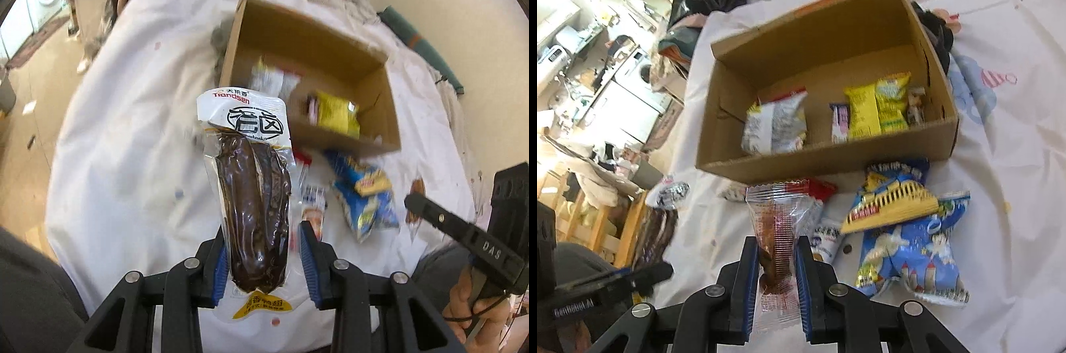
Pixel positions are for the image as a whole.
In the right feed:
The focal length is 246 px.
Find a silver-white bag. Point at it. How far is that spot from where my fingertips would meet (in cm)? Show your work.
Where the fingertips would meet: at (778, 249), depth ≈ 12.9 cm
Silver-white bag: at (775, 120), depth ≈ 30.0 cm
Forward = object depth - fingertip depth = 30.0 - 12.9 = 17.1 cm
Right of the fingertips ≈ -0.3 cm
Down from the fingertips ≈ -11.3 cm
Total distance = sqrt(forward^2 + right^2 + down^2) = sqrt(17.1^2 + (-0.3)^2 + (-11.3)^2) = 20.5 cm
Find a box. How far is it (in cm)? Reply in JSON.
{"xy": [826, 164], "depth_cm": 24.5}
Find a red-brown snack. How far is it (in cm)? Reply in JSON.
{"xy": [775, 232], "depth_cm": 12.0}
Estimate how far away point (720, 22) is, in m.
0.59
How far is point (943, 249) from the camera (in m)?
0.13
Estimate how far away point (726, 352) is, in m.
0.23
